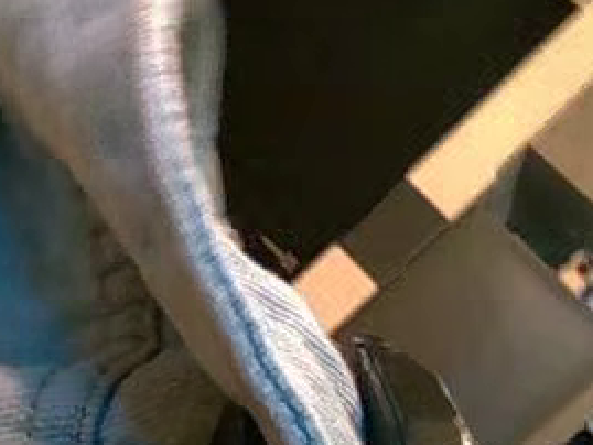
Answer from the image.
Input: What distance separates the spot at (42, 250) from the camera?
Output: 10.9 cm.
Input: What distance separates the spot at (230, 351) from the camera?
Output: 7.5 cm.
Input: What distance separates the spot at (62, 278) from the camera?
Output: 10.8 cm.
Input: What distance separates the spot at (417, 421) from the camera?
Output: 8.6 cm.
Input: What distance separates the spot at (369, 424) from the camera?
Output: 8.5 cm.
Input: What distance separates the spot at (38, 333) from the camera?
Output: 10.7 cm.
